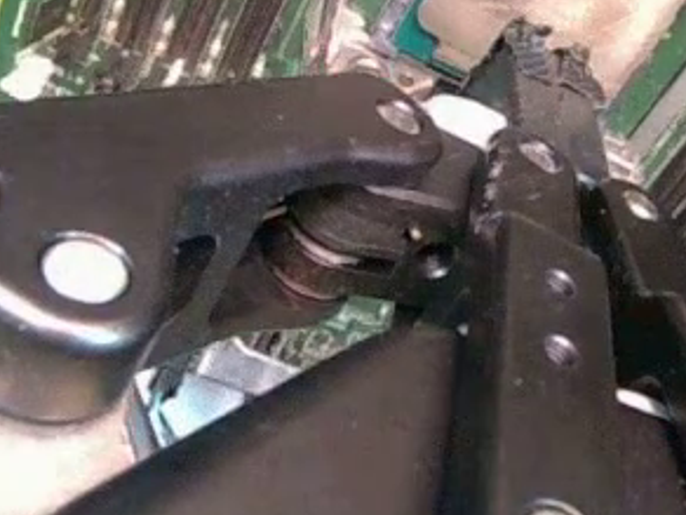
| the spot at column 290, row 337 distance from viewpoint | 24.4 centimetres. |
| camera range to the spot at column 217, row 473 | 6.5 centimetres. |
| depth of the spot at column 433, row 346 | 8.4 centimetres. |
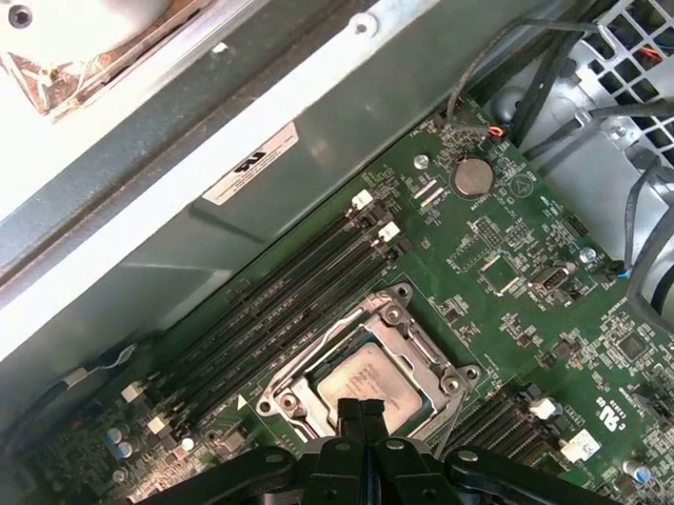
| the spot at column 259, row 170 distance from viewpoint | 12.0 centimetres. |
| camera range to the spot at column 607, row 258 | 21.9 centimetres. |
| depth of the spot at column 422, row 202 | 22.2 centimetres. |
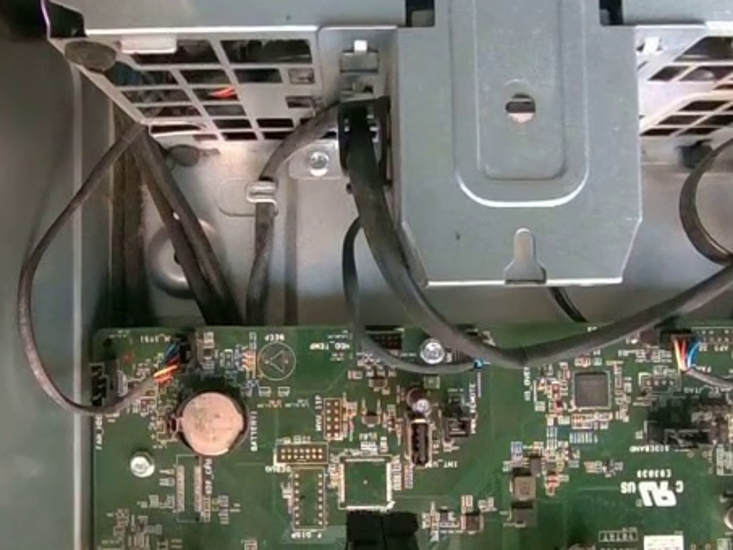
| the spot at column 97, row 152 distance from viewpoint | 20.7 centimetres. |
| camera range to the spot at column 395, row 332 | 20.8 centimetres. |
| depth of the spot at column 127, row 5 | 13.2 centimetres. |
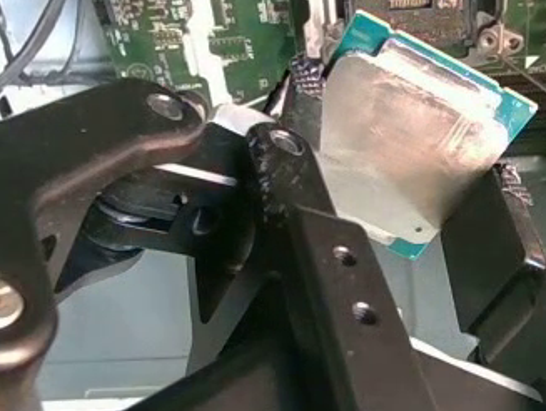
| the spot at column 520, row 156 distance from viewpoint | 33.0 centimetres. |
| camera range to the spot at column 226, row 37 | 31.2 centimetres. |
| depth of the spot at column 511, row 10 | 28.5 centimetres. |
